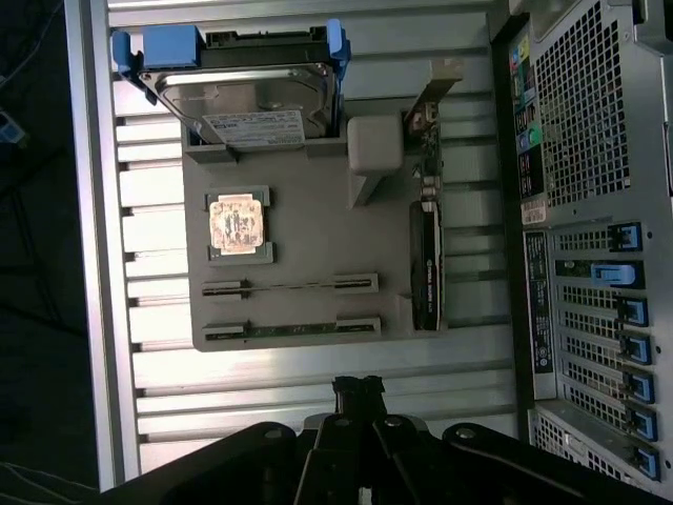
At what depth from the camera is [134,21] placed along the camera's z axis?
1.187ft

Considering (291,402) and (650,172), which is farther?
(291,402)

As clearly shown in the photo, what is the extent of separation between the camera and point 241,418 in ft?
1.180

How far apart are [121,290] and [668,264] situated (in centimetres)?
38.6

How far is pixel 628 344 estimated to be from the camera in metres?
0.230

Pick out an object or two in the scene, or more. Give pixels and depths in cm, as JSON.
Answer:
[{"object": "square silver processor", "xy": [241, 224], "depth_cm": 34.0}, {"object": "hard drive", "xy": [246, 96], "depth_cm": 23.4}, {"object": "dark upright expansion card", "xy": [426, 263], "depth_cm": 28.3}]

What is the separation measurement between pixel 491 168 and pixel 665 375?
21.1 cm

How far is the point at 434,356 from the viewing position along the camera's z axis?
362 mm

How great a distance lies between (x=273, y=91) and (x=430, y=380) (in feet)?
0.875

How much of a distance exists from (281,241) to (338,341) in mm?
98

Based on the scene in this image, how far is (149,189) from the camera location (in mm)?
360

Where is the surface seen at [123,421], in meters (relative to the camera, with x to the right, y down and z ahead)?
(-0.186, 0.143, 0.359)

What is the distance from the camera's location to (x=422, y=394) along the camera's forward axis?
361 mm

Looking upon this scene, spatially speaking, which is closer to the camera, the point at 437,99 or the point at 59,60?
the point at 437,99

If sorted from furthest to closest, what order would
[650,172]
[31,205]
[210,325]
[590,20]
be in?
[31,205], [210,325], [590,20], [650,172]

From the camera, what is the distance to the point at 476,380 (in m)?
0.362

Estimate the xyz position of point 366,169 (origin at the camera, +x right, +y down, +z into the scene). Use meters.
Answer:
(0.017, -0.047, 0.222)

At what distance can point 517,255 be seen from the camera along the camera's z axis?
0.351 meters
